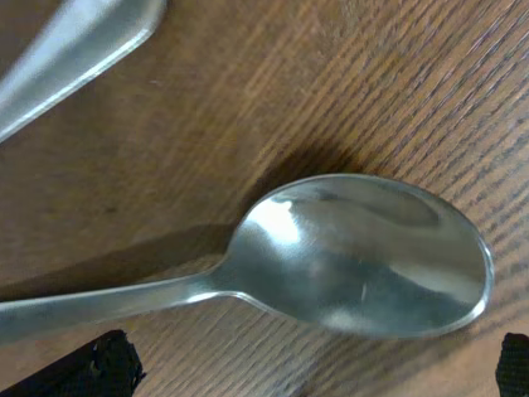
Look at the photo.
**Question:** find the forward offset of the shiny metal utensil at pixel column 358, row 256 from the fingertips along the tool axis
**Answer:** 0.016 meters

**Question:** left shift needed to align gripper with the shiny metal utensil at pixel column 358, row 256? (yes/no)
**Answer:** no

